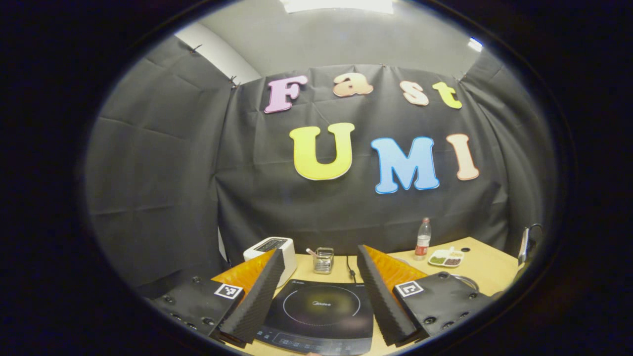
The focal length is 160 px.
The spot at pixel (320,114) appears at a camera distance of 33 inches.
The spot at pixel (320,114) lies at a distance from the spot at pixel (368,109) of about 11 inches.
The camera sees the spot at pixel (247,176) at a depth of 34 inches.
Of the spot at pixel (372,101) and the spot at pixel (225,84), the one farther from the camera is the spot at pixel (225,84).
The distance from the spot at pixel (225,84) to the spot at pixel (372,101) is 46 inches.
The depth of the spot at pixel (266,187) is 33 inches.
